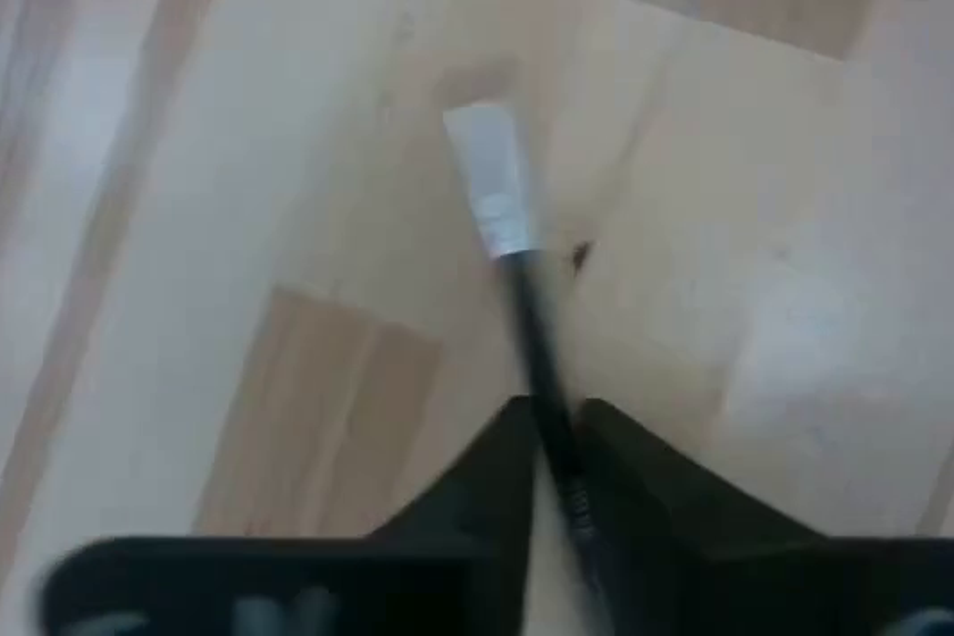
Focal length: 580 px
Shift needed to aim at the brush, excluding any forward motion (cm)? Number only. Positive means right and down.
[-1.4, -5.1]
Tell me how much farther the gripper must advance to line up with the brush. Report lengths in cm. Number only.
0.5
